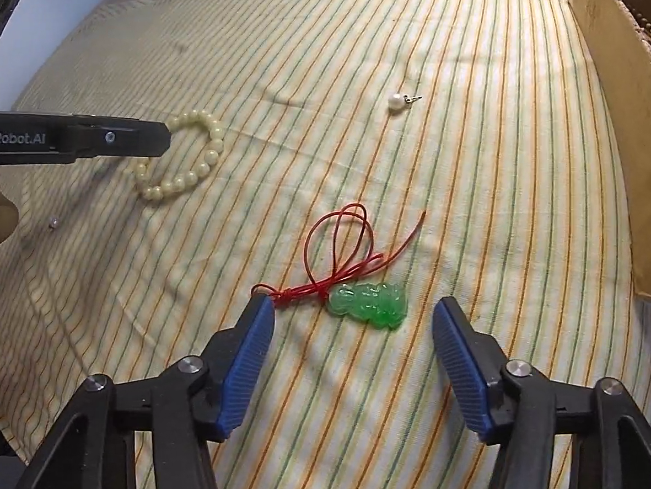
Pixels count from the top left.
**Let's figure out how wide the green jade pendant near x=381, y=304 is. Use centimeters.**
1.5 cm.

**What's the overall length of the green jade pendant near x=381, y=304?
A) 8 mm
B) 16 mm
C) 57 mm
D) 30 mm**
D

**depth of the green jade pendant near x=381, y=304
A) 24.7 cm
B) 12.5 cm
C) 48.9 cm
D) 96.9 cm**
B

